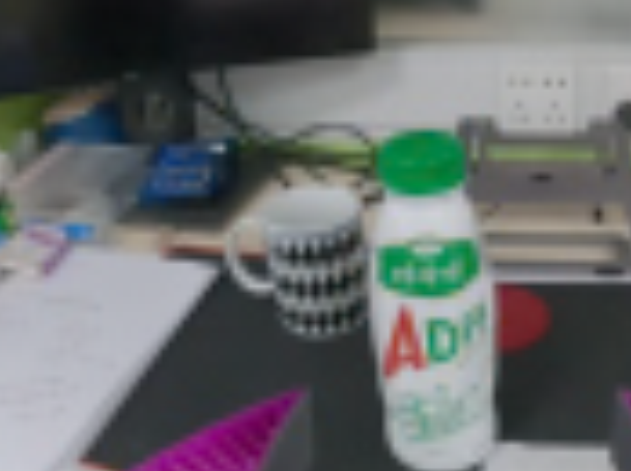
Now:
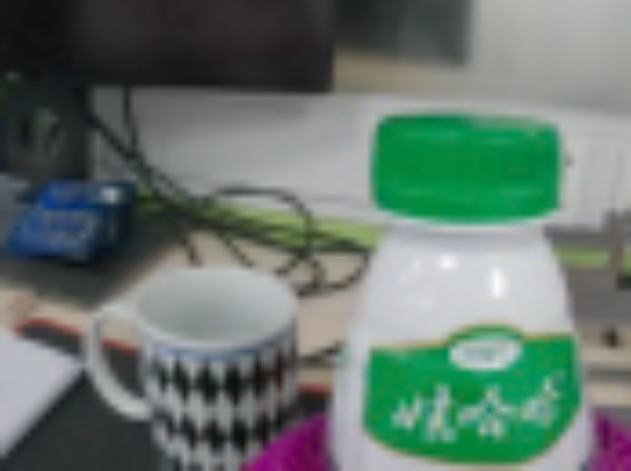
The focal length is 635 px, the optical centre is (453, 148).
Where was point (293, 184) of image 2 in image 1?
[357, 118]
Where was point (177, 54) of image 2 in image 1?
[257, 38]
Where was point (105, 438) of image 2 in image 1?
[238, 314]
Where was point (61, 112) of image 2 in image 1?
[166, 91]
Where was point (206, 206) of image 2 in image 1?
[291, 145]
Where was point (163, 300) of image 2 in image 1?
[277, 213]
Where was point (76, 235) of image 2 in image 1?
[197, 181]
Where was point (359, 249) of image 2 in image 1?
hidden
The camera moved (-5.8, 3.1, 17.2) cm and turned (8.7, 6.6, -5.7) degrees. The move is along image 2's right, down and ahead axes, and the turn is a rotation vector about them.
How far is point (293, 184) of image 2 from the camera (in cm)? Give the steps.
Same point in image 1: (357, 118)
Lens distortion: small
With the camera's turn undone = (357, 118) rotated by (-8.7, -6.6, 5.7) degrees = (279, 202)
Shift in y = 202 - 184 = 18 px
Pixels from centre = 202 - 148 = 54 px
Depth = (focal length * move down - pixels from centre * move ahead) / shift = (635 * 3.1 - 54 * 17.2) / 18 = (1968.5 - 928.8) / 18 = 1039.7 / 18 = 57.8 cm
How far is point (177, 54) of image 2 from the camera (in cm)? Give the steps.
Same point in image 1: (257, 38)
Lens distortion: too large to triangulate
Depth by eye ≈ 47.4 cm
